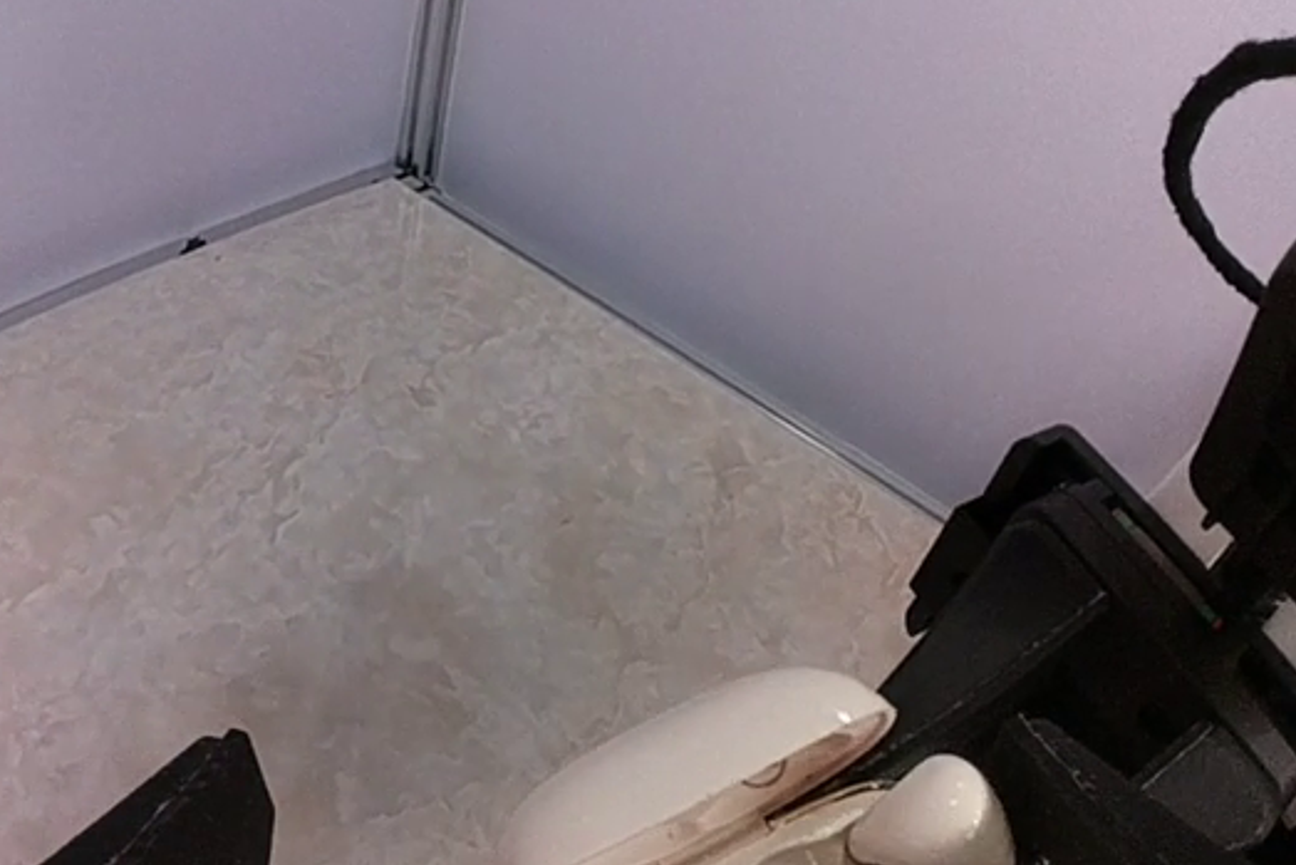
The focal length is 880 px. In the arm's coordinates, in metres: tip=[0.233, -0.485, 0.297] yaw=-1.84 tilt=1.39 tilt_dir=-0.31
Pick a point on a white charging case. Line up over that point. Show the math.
White charging case: at (670, 838)
Going straight down, the gripper lands at: (620, 788)
Offset right in the image: about 0.006 m
Offset up in the image: about -0.006 m
Image right, in the arm's axes = (cos(yaw), sin(yaw)) = (cos(-1.84), sin(-1.84)) = (-0.266, -0.964)
Image up, in the arm's axes = (-sin(yaw), cos(yaw)) = (0.964, -0.266)
Move = offset right * image right + offset up * image up = 0.006 * (-0.266, -0.964) + (-0.006) * (0.964, -0.266) = (-0.007, -0.004) m
New position = tip + move = (0.233, -0.485) + (-0.007, -0.004) = (0.226, -0.489) m
Distance to move = sqrt((-0.007)^2 + (-0.004)^2) = 0.008 m
Lined up to begin with (within 0.02 m)? 0.008 < 0.02, so yes
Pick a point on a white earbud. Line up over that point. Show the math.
White earbud: at (940, 826)
Going straight down, the gripper lands at: (620, 788)
Offset right in the image: about 0.034 m
Offset up in the image: about -0.009 m
Image right, in the arm's axes = (cos(yaw), sin(yaw)) = (cos(-1.84), sin(-1.84)) = (-0.266, -0.964)
Image up, in the arm's axes = (-sin(yaw), cos(yaw)) = (0.964, -0.266)
Move = offset right * image right + offset up * image up = 0.034 * (-0.266, -0.964) + (-0.009) * (0.964, -0.266) = (-0.018, -0.030) m
New position = tip + move = (0.233, -0.485) + (-0.018, -0.030) = (0.215, -0.515) m
Distance to move = sqrt((-0.018)^2 + (-0.030)^2) = 0.035 m
Lined up to begin with (within 0.02 m)? 0.035 >= 0.02, so no
